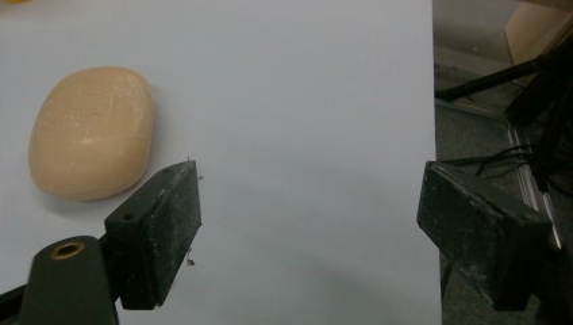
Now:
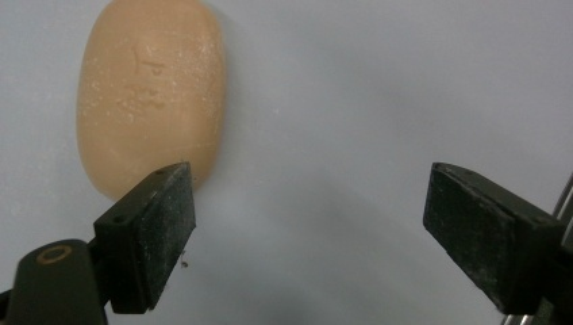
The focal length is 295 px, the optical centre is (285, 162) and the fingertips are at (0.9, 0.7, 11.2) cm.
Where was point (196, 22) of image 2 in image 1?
[128, 74]
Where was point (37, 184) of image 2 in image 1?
out of view
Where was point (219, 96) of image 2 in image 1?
[148, 110]
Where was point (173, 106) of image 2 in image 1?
[110, 114]
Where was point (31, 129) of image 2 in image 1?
out of view
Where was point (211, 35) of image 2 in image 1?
[139, 80]
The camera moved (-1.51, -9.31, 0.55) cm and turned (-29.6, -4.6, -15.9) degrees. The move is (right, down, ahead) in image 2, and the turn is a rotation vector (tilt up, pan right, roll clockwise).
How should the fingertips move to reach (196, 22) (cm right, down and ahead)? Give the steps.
In image 1: (128, 74)
Lens distortion: small
Corrected for the turn = (128, 74) rotated by (29.6, 4.6, 15.9) degrees = (165, -195)
Disparity in y = -195 − 22 = -217 px
Pixels from centre = -195 − 162 = -357 px
Depth = (focal length × move down − pixels from centre × move ahead) / disparity = (295 × (-9.31) − (-357) × 0.55) / (-217) = (-2746.45 − (-196.35)) / (-217) = -2550.1 / (-217) = 11.8 cm
Right of the camera = (x − centre x) × depth / focal length = (196 − 285) × 11.8 / 295 = -3.6 cm
Down from the camera = (y − centre y) × depth / focal length = (22 − 162) × 11.8 / 295 = -5.6 cm
From the fingertips = (right, down, depth) − fingertips = (-3.6, -5.6, 11.8) − (0.9, 0.7, 11.2) = (-4.5, -6.3, 0.6) cm
Would closing now pinch that exact spot? no
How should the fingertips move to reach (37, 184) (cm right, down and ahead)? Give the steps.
In image 1: out of view, so can't triangulate
Estimated depth ≈ 12.8 cm
Right of the camera = (x − centre x) × depth / focal length = (37 − 285) × 12.8 / 295 = -10.8 cm
Down from the camera = (y − centre y) × depth / focal length = (184 − 162) × 12.8 / 295 = 1.0 cm
From the fingertips = (right, down, depth) − fingertips = (-10.8, 1.0, 12.8) − (0.9, 0.7, 11.2) = (-11.7, 0.3, 1.6) cm
Would closing now pinch that exact spot? no
